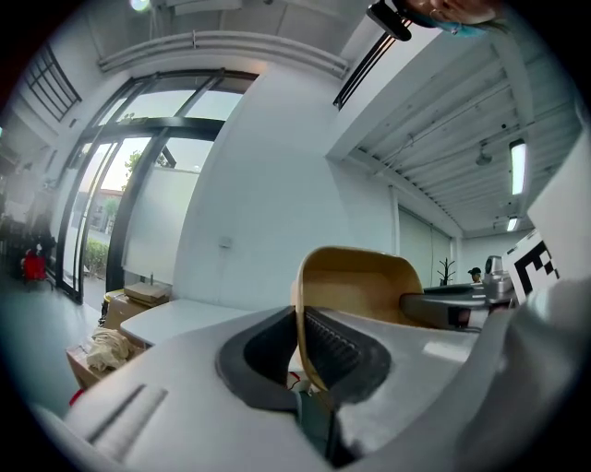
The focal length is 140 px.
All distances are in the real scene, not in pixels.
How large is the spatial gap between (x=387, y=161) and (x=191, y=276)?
252.4cm

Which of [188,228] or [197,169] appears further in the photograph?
[197,169]

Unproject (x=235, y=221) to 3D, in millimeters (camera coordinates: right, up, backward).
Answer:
(-495, 131, -1055)

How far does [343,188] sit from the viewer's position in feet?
4.76

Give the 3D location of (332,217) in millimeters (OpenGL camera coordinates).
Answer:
(348, 209, -1355)

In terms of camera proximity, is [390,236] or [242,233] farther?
[390,236]

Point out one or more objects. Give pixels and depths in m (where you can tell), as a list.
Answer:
- container (370, 285): 0.162 m
- table (174, 318)

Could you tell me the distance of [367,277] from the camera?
163 mm

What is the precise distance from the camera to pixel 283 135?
130.1 cm

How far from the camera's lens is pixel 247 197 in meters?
1.11

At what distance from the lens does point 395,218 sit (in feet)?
5.55

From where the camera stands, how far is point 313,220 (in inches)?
50.30

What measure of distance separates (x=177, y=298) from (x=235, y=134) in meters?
1.56

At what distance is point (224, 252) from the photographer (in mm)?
999

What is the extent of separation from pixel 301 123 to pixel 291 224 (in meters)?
1.28

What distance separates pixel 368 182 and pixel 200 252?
6.502ft

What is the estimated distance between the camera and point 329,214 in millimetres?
1344

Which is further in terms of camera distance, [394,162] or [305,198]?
[394,162]
